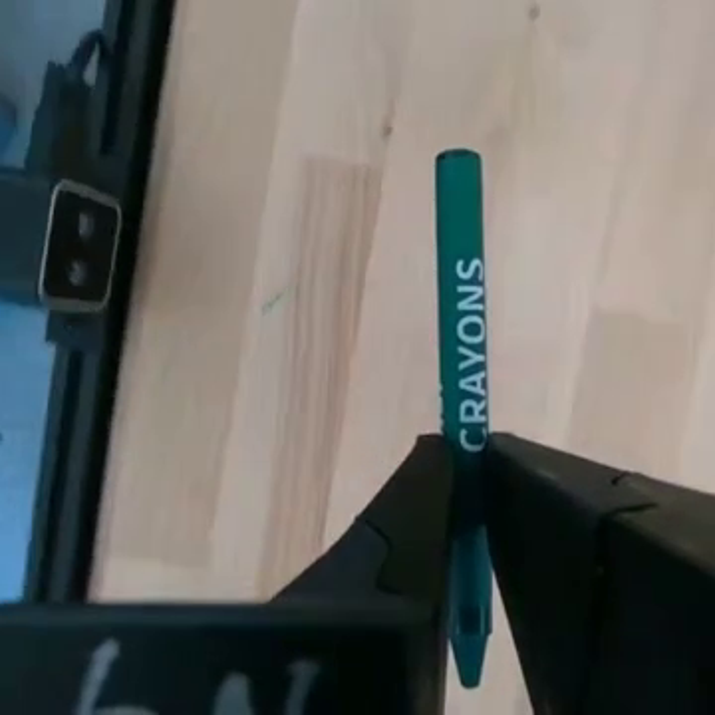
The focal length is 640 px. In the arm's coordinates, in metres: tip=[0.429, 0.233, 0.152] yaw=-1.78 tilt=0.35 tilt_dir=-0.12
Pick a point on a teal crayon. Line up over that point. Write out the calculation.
Teal crayon: at (461, 348)
Spot straight below the gripper: (439, 396)
Offset right in the image ~ -0.001 m
Offset up in the image ~ 0.020 m
Image right, in the arm's axes = (cos(yaw), sin(yaw)) = (cos(-1.78), sin(-1.78)) = (-0.208, -0.978)
Image up, in the arm's axes = (-sin(yaw), cos(yaw)) = (0.978, -0.208)
Move = offset right * image right + offset up * image up = -0.001 * (-0.208, -0.978) + 0.020 * (0.978, -0.208) = (0.020, -0.003) m
Target = tip + move = (0.429, 0.233) + (0.020, -0.003) = (0.449, 0.230) m
Length of the move = sqrt(0.020**2 + (-0.003)**2) = 0.02022 m
Lined up already (within 0.02 m)? 0.02022 >= 0.02, so no
